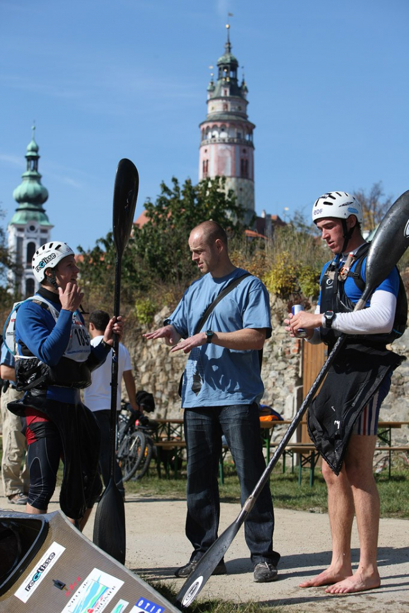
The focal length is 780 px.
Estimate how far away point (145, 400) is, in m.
10.13
